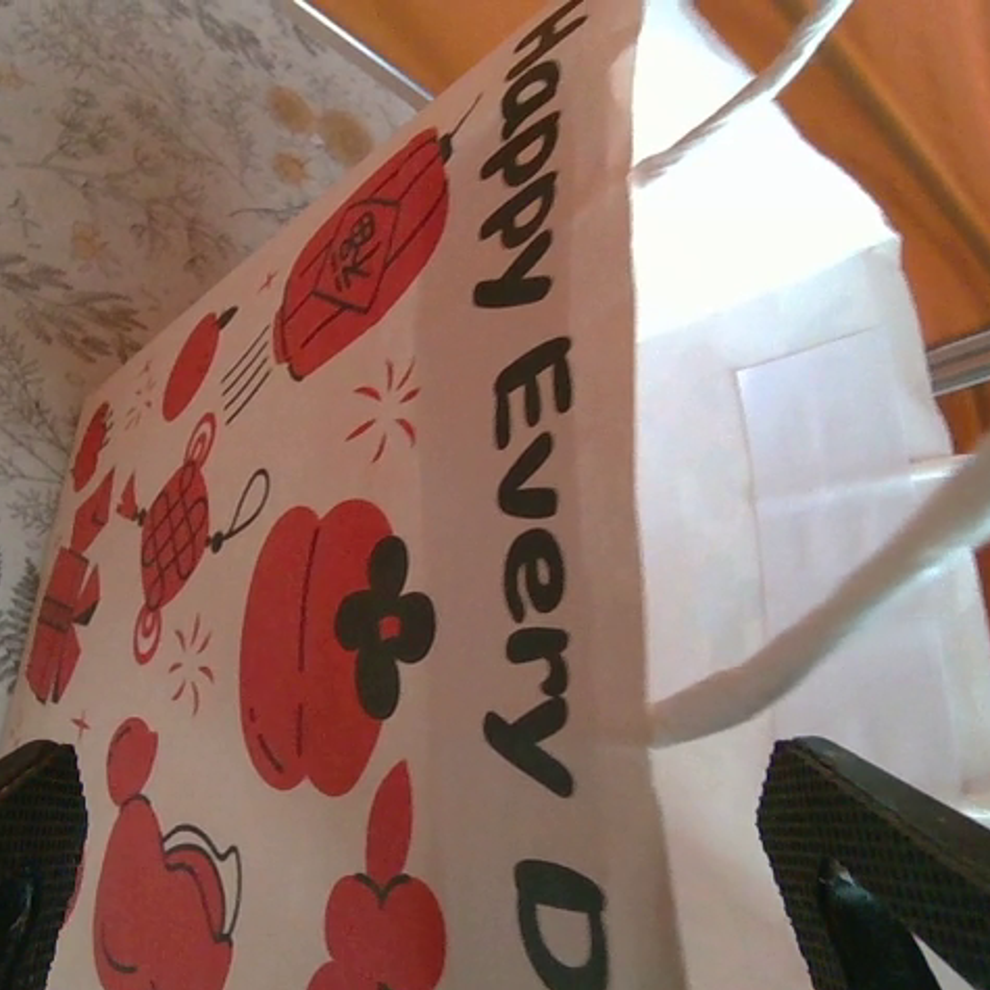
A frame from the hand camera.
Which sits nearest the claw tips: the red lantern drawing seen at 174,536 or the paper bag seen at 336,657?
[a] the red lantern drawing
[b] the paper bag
b
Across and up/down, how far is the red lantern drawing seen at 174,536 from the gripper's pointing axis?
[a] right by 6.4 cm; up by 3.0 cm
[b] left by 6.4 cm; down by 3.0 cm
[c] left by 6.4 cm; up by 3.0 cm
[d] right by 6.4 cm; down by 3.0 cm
b
